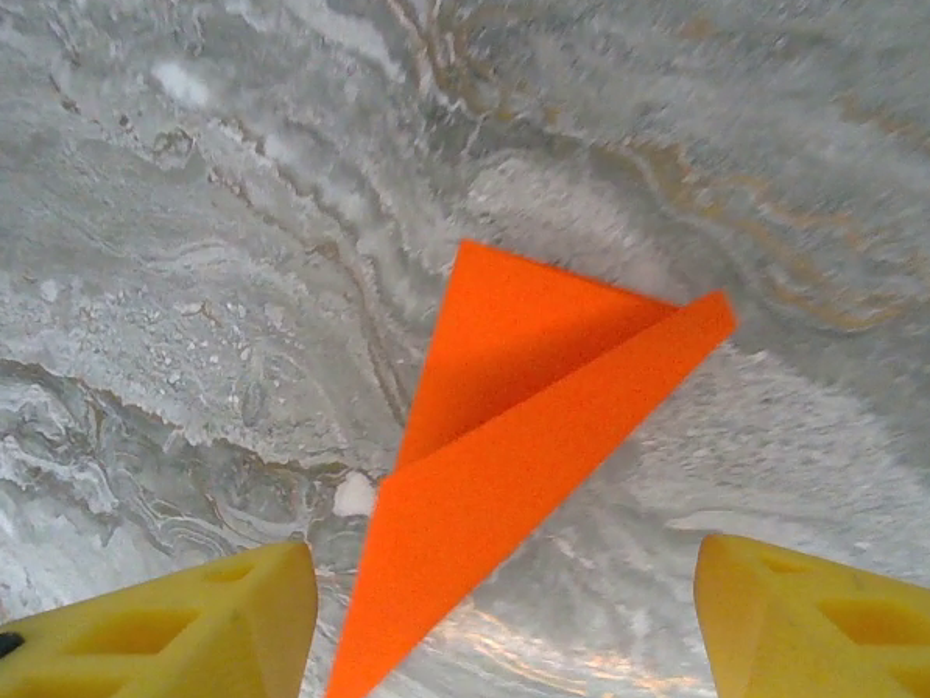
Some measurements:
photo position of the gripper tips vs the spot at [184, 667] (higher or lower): higher
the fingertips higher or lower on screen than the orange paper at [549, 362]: lower
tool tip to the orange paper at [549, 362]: 10.4 centimeters
